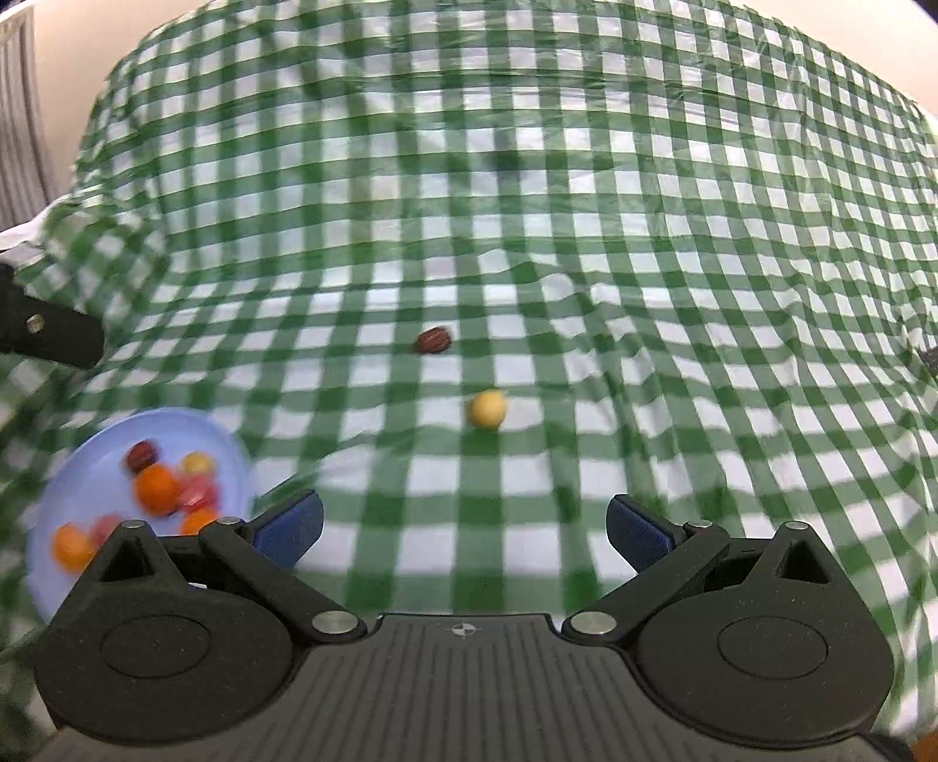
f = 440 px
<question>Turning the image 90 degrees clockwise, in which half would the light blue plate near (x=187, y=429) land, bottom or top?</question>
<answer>top</answer>
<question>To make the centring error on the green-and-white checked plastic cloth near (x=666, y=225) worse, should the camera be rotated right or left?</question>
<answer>left</answer>
